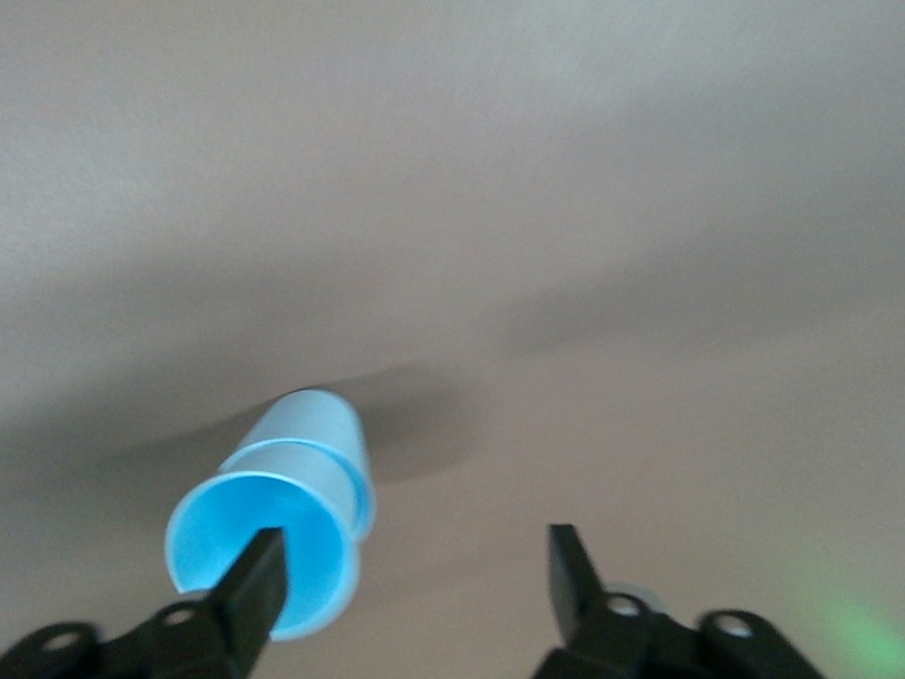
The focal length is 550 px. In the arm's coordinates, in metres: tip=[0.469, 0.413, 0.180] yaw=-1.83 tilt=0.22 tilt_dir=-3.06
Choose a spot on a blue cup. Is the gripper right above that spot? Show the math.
Blue cup: at (297, 477)
Spot straight below the gripper: (412, 346)
Gap right in the picture ~ -0.046 m
Gap up in the picture ~ -0.006 m
Picture right, in the arm's axes = (cos(yaw), sin(yaw)) = (cos(-1.83), sin(-1.83)) = (-0.256, -0.967)
Picture up, in the arm's axes = (-sin(yaw), cos(yaw)) = (0.967, -0.256)
Move = gap right * picture right + gap up * picture up = -0.046 * (-0.256, -0.967) + (-0.006) * (0.967, -0.256) = (0.006, 0.046) m
New position = tip + move = (0.469, 0.413) + (0.006, 0.046) = (0.475, 0.459) m
Distance to move = sqrt(0.006**2 + 0.046**2) = 0.046 m
Lined up (within 0.02 m)? 0.046 >= 0.02, so no
